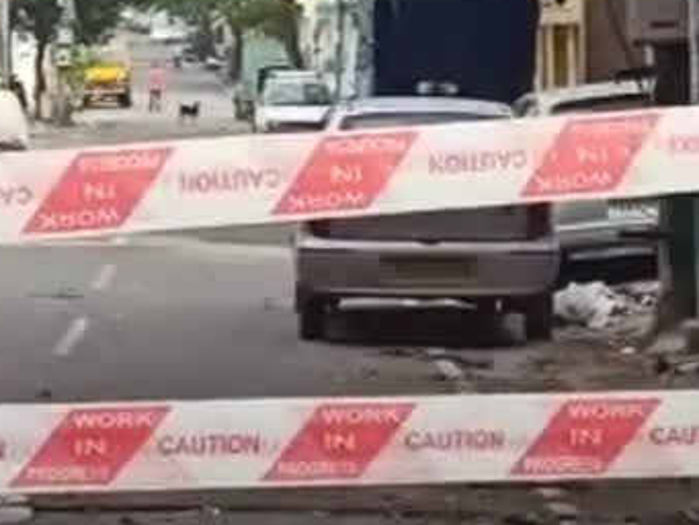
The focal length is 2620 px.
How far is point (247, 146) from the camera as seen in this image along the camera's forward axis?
554 cm

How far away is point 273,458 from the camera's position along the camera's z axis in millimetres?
5648

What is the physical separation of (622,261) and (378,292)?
13.6 feet

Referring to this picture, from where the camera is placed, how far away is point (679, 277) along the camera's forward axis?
18.2 meters

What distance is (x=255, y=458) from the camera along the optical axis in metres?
5.65

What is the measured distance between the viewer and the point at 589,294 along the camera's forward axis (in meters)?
20.8

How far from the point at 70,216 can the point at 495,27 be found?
27.7 meters

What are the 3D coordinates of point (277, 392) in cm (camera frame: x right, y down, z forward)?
(-43, 77, 1561)

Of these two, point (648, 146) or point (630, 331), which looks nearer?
point (648, 146)

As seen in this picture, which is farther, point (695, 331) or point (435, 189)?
point (695, 331)

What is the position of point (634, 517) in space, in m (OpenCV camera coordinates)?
(1.19, 1.06, 10.96)

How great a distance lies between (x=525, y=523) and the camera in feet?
35.6

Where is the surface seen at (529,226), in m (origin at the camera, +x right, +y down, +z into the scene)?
(1.27, -0.25, 18.45)

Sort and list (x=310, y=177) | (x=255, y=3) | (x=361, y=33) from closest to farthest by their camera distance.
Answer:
(x=310, y=177)
(x=361, y=33)
(x=255, y=3)

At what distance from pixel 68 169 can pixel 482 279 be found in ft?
41.9

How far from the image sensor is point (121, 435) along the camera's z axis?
5.61 meters

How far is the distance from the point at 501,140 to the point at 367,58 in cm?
2867

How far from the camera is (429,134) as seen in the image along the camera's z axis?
5.54m

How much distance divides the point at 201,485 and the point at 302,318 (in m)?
13.2

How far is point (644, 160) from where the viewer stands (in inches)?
222

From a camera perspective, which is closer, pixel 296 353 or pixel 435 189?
pixel 435 189

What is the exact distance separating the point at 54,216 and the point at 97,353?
39.8 ft

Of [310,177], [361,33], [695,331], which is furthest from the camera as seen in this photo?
[361,33]
